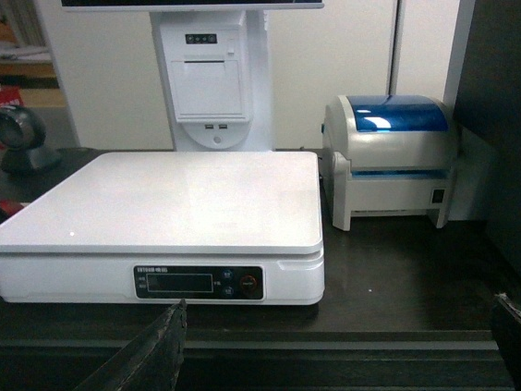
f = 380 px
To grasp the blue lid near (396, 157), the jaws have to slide right.
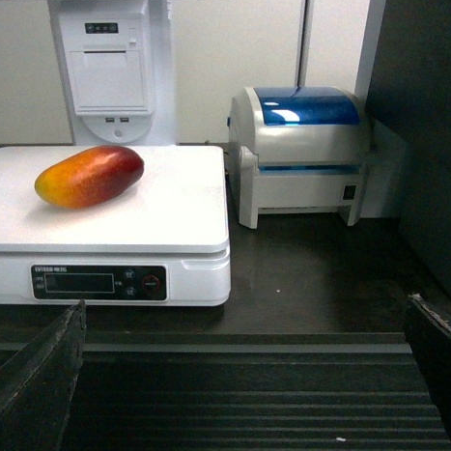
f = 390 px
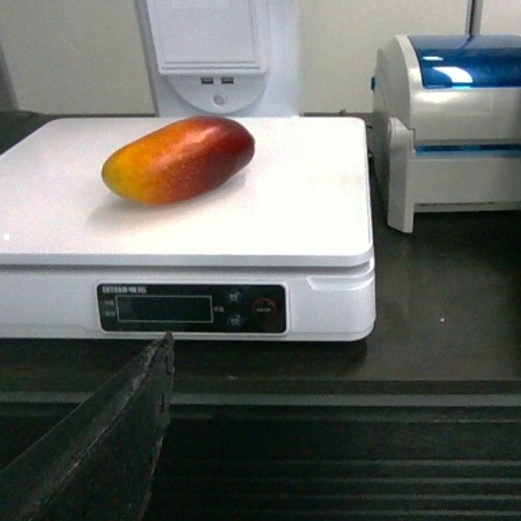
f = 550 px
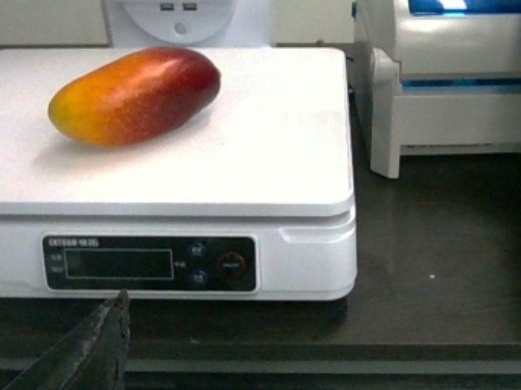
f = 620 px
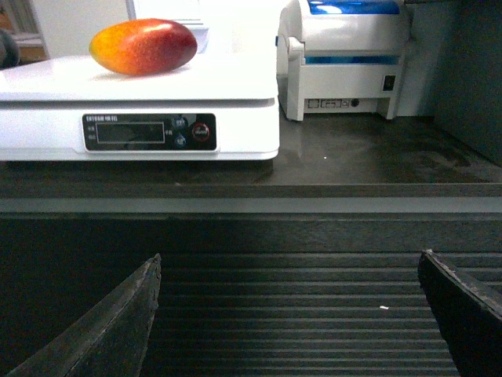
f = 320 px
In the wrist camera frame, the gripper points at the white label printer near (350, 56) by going up.
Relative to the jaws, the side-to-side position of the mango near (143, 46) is 135 millimetres to the left.
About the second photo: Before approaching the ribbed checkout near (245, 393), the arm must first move 31 millimetres to the right and 294 millimetres down.
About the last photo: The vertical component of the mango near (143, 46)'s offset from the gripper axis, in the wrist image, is 38 millimetres up.
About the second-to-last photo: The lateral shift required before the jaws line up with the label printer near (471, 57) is 109 millimetres to the right.
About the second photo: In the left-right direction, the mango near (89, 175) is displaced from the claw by 133 millimetres to the left.
